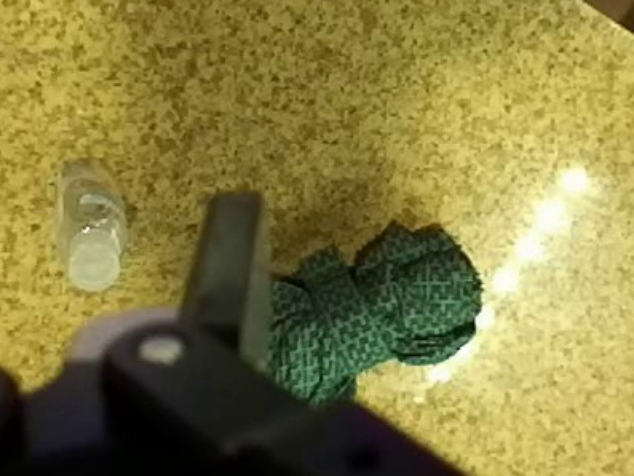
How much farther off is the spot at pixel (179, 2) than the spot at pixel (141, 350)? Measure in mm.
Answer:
491 mm.
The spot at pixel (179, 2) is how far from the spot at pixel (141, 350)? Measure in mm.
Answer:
512 mm.
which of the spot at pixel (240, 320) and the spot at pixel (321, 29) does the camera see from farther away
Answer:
The spot at pixel (321, 29).
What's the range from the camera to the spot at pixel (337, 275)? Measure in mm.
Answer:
677 mm.
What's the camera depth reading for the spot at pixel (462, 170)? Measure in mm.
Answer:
687 mm.
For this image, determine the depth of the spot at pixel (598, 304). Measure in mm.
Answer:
752 mm.
